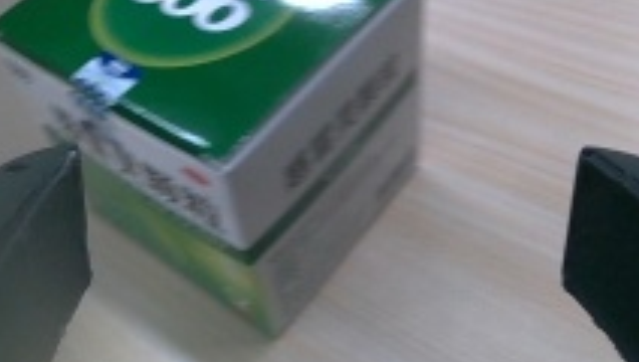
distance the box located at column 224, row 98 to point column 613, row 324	82mm
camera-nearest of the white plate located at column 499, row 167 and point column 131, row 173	no white plate in this image
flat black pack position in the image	flat black pack not visible
